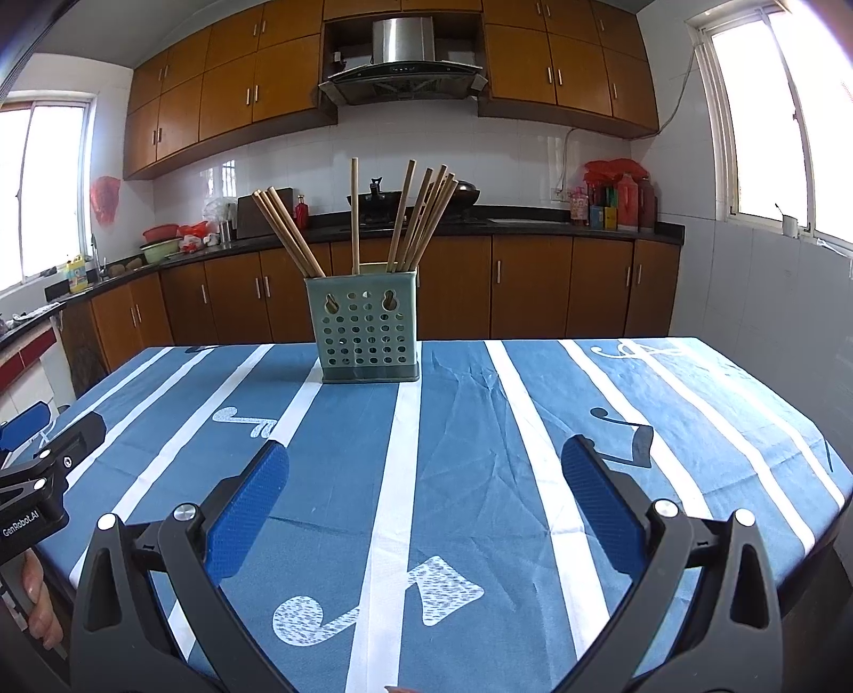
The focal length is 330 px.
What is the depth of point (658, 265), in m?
1.507
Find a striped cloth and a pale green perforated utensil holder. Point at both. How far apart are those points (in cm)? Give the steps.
Striped cloth: pixel (425, 549), depth ≈ 20.7 cm
Pale green perforated utensil holder: pixel (362, 316), depth ≈ 39.8 cm
Difference in the image plane ≈ 20.0 cm
Depth difference = 39.8 − 20.7 = 19.1 cm
Total distance = √(difference in the image plane² + depth difference²) = √(20.0² + 19.1²) = 27.7 cm
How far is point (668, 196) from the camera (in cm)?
147.9
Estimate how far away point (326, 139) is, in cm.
178.0
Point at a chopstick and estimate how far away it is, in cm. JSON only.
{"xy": [392, 254], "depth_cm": 36.2}
